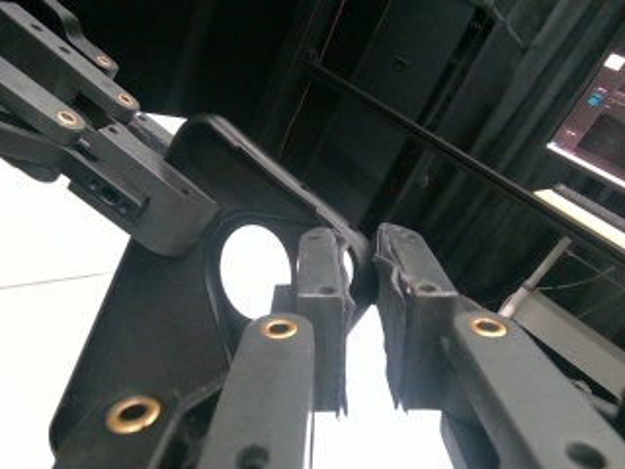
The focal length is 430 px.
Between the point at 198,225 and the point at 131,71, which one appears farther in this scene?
the point at 131,71

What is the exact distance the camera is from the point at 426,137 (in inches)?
44.93

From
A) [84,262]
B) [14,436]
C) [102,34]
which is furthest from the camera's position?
[102,34]

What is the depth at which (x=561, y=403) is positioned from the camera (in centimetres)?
5.0

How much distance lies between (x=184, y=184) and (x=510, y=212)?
202.9 cm

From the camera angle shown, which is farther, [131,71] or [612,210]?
[612,210]

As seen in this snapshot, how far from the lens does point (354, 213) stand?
162.4 centimetres

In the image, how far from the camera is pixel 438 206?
2080 millimetres

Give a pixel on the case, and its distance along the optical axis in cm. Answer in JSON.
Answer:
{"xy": [151, 323], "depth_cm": 14.2}

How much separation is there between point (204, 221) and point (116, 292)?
0.134ft

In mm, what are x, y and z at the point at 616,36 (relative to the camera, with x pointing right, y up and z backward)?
(1175, 767, -1609)

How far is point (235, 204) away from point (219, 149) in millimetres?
18

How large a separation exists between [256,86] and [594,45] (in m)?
1.345

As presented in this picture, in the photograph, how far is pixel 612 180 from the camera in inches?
54.29

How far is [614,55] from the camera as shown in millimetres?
1338

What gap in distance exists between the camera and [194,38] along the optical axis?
124.2 centimetres

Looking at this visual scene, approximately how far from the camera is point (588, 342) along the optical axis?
4.981 feet

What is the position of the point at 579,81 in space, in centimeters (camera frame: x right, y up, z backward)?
(108.7, 62.5, -169.9)
